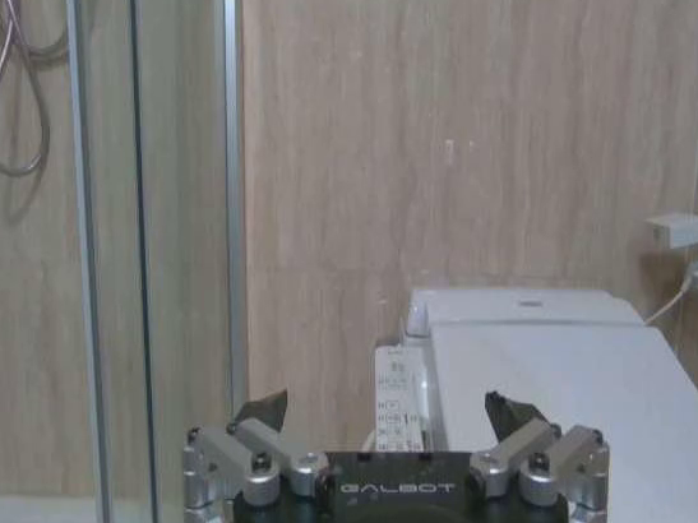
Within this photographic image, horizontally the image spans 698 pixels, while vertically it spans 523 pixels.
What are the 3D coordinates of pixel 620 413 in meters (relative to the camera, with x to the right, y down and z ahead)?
(0.324, 0.136, 0.473)

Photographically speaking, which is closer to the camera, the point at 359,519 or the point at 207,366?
the point at 359,519

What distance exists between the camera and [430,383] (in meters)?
0.587

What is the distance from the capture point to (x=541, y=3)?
0.920 meters

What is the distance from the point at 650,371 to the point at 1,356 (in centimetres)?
125.8

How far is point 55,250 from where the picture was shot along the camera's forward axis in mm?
960

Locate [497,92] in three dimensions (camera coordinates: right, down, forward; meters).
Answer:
(0.337, -0.288, 0.934)

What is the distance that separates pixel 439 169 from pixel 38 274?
916 mm

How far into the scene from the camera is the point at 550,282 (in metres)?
0.953

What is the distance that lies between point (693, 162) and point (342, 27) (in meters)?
0.842

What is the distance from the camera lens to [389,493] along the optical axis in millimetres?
112

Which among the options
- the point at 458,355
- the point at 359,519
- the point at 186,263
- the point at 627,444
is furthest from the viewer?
the point at 186,263

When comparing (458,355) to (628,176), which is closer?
(458,355)

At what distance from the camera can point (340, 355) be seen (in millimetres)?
974

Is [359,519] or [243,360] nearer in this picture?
[359,519]

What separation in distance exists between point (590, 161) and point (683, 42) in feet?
0.944

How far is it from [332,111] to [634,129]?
2.282ft

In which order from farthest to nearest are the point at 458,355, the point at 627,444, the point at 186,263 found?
the point at 186,263 > the point at 458,355 > the point at 627,444

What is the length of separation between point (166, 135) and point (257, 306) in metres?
0.353

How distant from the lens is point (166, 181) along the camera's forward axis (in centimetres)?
73.9

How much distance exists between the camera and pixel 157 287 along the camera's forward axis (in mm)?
719

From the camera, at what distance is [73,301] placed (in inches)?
37.85

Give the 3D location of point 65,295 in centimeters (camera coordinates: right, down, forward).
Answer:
(-63.3, 5.7, 96.3)
